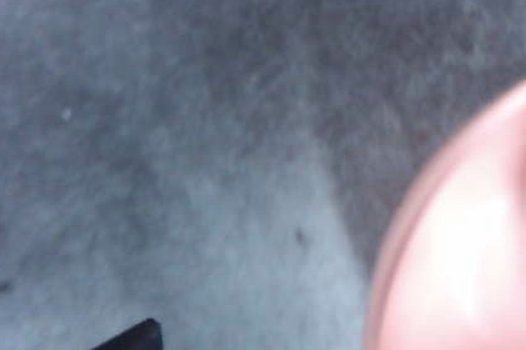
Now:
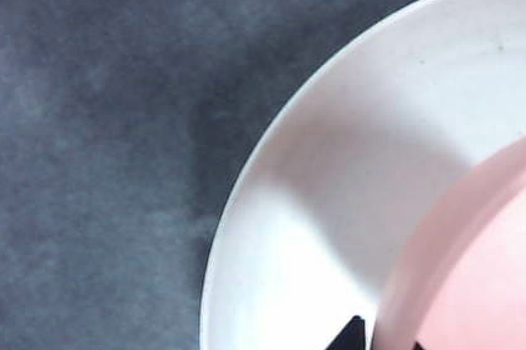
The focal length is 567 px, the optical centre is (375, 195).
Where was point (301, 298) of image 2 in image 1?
out of view
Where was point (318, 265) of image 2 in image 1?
out of view
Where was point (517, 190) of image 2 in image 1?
moved
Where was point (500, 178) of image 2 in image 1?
moved
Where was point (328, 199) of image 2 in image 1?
out of view
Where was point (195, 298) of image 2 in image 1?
out of view
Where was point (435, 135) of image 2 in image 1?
out of view
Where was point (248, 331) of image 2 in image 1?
out of view
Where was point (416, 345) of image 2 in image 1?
on the gripper
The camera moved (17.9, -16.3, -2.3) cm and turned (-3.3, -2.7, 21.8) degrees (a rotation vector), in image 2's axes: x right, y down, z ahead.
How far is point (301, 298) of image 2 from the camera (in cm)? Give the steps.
In image 1: out of view, so can't triangulate
Estimated depth ≈ 17.6 cm
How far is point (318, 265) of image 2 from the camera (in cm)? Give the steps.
In image 1: out of view, so can't triangulate
Estimated depth ≈ 17.7 cm
